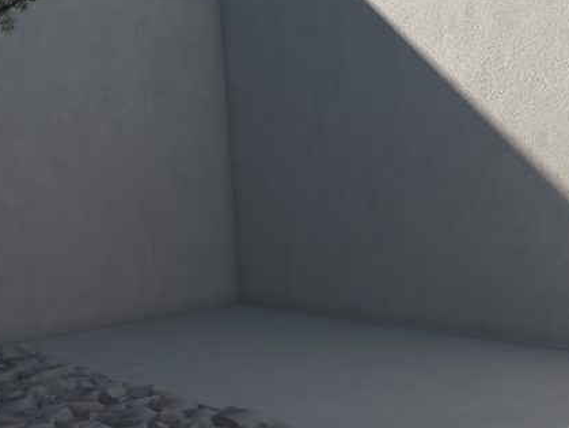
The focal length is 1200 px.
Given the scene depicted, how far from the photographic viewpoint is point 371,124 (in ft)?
20.5

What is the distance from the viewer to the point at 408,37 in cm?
599

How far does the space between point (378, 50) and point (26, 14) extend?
191cm

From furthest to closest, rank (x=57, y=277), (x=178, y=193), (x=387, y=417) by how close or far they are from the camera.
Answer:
(x=178, y=193)
(x=57, y=277)
(x=387, y=417)

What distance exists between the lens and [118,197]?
22.4 ft

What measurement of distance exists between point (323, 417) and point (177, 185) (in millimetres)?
2885

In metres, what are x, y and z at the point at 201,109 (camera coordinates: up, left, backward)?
(0.63, 0.50, -7.15)

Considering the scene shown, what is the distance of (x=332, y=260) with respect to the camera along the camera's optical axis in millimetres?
6627

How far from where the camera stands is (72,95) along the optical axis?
6.62 meters

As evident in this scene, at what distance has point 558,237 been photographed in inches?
212

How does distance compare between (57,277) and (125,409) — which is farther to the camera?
(57,277)

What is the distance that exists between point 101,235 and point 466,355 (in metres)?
2.35

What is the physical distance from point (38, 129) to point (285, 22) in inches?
59.1

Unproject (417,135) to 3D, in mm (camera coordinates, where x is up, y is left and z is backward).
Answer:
(394, -662, -6006)

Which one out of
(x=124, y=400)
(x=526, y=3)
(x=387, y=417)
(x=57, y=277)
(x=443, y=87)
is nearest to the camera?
(x=387, y=417)

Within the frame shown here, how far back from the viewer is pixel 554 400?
4.50 meters

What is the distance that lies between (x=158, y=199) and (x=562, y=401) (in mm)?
3160

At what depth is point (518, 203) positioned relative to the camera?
554 centimetres

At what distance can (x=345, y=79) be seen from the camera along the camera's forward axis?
6390mm

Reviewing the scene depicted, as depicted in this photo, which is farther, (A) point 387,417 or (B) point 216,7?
(B) point 216,7

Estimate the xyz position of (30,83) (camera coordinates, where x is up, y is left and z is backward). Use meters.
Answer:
(0.71, 1.38, -6.46)

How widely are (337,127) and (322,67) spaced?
0.34 meters

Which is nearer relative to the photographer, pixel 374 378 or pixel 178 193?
pixel 374 378
